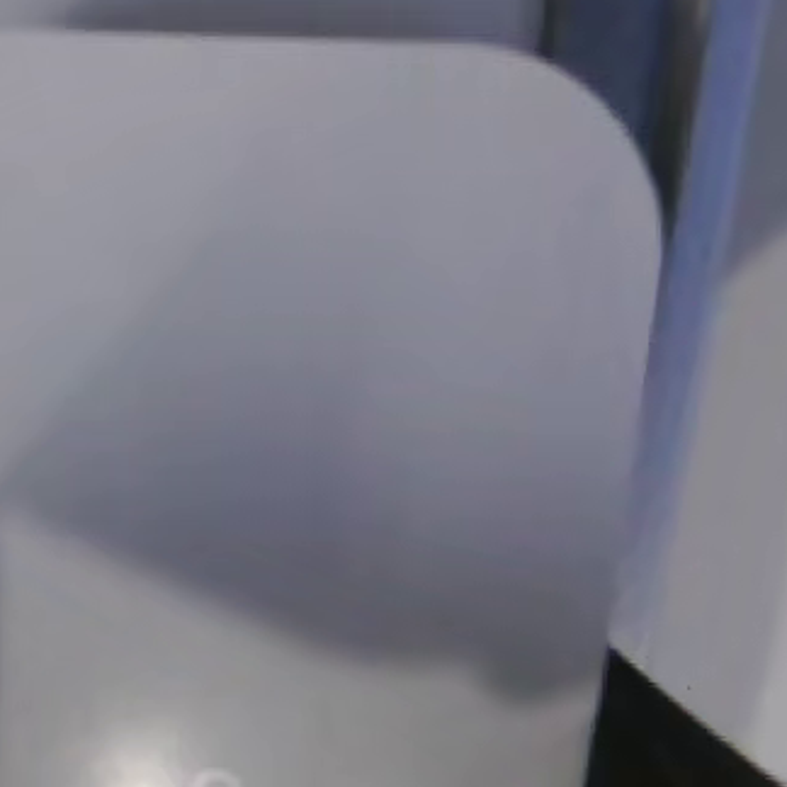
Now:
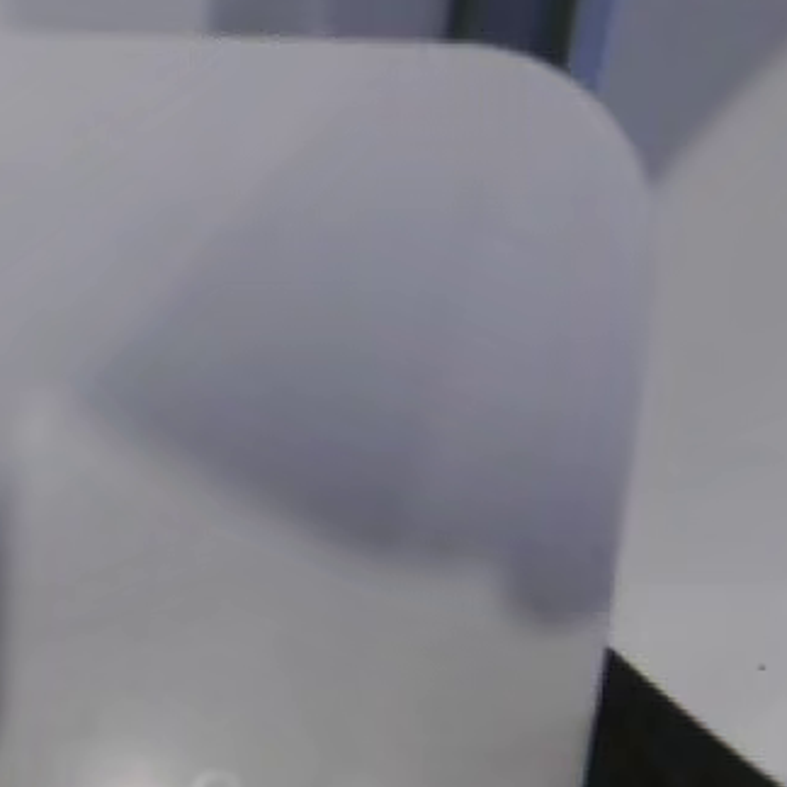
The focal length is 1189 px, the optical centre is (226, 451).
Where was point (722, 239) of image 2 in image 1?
[760, 408]
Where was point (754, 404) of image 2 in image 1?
out of view
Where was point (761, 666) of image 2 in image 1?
out of view
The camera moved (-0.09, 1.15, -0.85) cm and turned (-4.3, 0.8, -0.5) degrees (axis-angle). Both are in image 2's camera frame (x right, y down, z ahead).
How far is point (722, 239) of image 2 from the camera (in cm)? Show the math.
Same point in image 1: (760, 408)
Lens distortion: small
Corrected for the turn = (760, 408) rotated by (4.3, -0.8, 0.5) degrees = (744, 323)
Shift in y = 323 − 239 = 84 px
Pixels from centre = 323 − 451 = -128 px
Depth = (focal length × move down − pixels from centre × move ahead) / shift = (1189 × 1.15 − (-128) × (-0.85)) / 84 = (1367.35 − 108.8) / 84 = 1258.55 / 84 = 15.0 cm
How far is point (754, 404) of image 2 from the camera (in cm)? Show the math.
Same point in image 1: out of view, so can't triangulate
Estimated depth ≈ 16.1 cm
